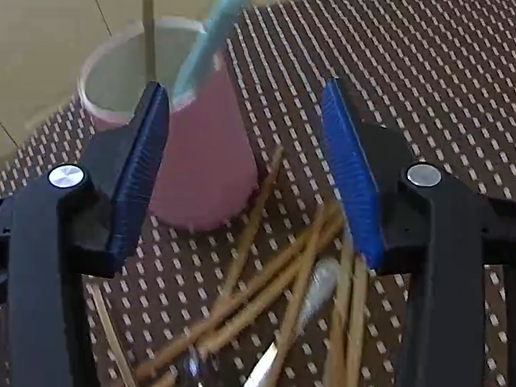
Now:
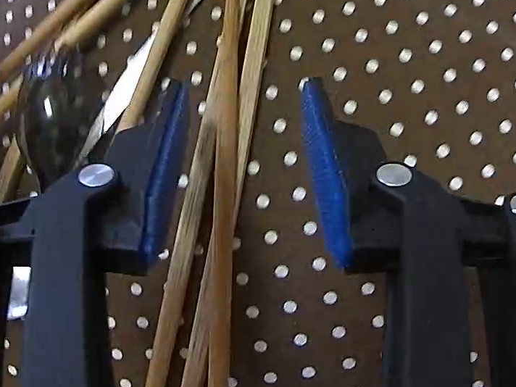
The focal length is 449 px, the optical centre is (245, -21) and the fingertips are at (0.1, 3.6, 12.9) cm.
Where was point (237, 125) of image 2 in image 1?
out of view
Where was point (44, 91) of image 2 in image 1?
[196, 378]
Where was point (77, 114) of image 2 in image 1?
out of view
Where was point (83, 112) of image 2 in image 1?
out of view
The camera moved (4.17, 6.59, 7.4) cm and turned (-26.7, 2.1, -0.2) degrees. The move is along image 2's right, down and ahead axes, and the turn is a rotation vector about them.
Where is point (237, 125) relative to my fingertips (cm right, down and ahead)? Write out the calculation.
In image 1: out of view, so can't triangulate
Depth ≈ 13.7 cm
Right of the camera ≈ -0.2 cm
Down from the camera ≈ 4.6 cm
From the fingertips = (right, down, depth) - fingertips = (-0.2, 4.6, 13.7) - (0.1, 3.6, 12.9) = (-0.3, 1.0, 0.8) cm
Between the fingers? maybe
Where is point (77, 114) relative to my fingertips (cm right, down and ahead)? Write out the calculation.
In image 1: out of view, so can't triangulate
Depth ≈ 14.1 cm
Right of the camera ≈ -5.8 cm
Down from the camera ≈ 4.6 cm
From the fingertips = (right, down, depth) - fingertips = (-5.8, 4.6, 14.1) - (0.1, 3.6, 12.9) = (-5.9, 1.0, 1.2) cm
Between the fingers? no
